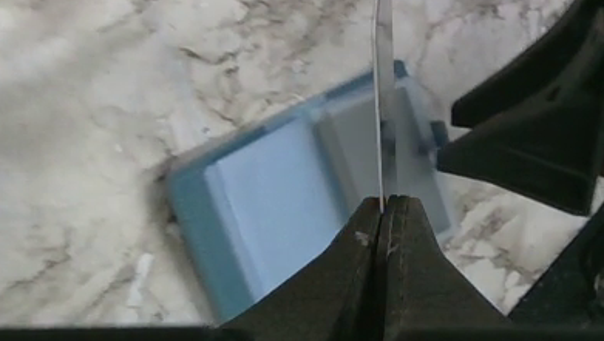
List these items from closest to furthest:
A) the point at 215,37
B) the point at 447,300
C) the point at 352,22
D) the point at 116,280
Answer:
the point at 447,300 < the point at 116,280 < the point at 215,37 < the point at 352,22

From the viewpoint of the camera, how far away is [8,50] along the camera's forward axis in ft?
0.876

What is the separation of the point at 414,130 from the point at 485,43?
0.097 meters

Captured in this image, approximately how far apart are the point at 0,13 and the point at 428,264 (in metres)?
0.222

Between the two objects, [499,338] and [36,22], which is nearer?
[499,338]

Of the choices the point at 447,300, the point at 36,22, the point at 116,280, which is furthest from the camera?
the point at 116,280

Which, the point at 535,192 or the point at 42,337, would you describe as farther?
the point at 535,192

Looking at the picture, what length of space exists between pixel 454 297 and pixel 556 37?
10.37 inches

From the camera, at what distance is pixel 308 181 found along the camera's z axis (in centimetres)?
33.1

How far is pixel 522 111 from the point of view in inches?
11.69

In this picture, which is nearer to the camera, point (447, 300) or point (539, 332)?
point (539, 332)

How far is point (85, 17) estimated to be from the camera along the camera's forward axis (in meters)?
0.282

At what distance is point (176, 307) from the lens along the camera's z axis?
308 millimetres

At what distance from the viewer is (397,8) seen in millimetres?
382

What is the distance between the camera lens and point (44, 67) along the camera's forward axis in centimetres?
27.4

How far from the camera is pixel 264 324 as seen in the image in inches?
3.20

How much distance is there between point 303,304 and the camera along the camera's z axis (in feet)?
0.288

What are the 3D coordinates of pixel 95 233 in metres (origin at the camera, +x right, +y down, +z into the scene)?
(-0.081, 0.025, 0.287)

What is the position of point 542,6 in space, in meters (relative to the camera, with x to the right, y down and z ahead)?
(0.178, -0.121, 0.469)

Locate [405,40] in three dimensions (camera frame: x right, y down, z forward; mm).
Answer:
(61, -76, 386)

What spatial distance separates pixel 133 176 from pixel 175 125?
1.11 inches

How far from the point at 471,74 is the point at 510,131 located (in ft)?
0.415

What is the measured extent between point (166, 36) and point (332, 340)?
0.249 metres
